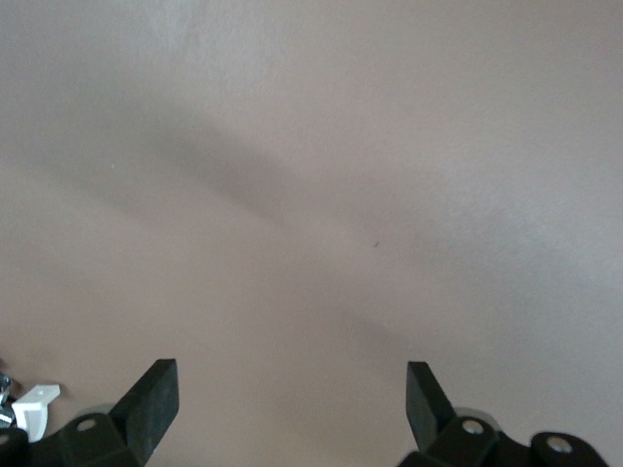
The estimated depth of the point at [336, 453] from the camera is 347 mm.
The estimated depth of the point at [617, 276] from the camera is 286 mm.
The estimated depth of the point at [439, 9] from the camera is 245 mm.
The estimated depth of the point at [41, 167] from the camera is 290 mm.
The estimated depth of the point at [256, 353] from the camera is 323 mm.
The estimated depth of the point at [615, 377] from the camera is 309 mm.
